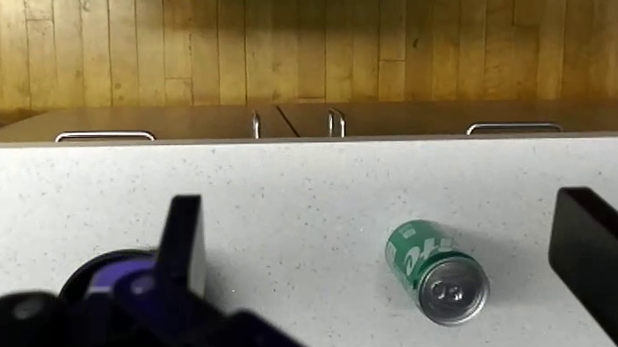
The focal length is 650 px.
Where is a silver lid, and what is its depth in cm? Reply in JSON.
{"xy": [453, 286], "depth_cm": 49.2}
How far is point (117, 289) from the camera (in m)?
0.12
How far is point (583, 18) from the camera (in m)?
1.41
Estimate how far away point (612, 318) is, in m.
0.14
